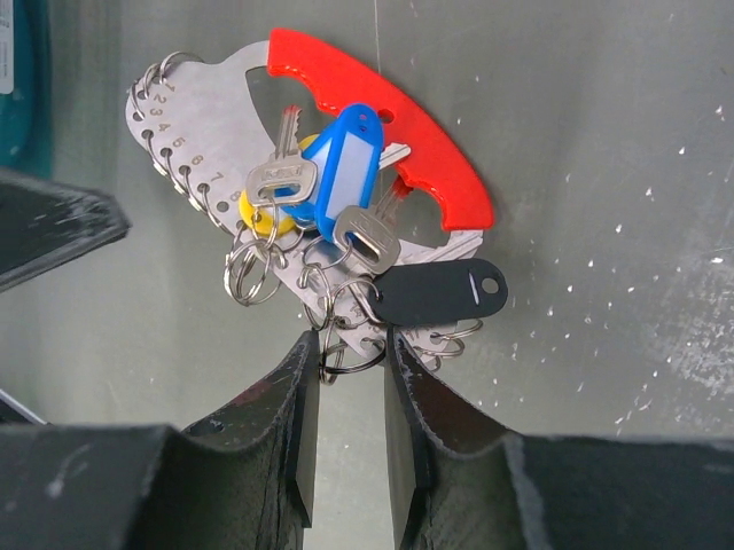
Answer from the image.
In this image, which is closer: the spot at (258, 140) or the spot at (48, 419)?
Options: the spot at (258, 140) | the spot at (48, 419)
the spot at (258, 140)

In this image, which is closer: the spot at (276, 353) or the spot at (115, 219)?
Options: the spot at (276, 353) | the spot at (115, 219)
the spot at (115, 219)

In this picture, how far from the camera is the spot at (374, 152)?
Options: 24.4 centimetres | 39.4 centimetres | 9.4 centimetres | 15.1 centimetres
15.1 centimetres

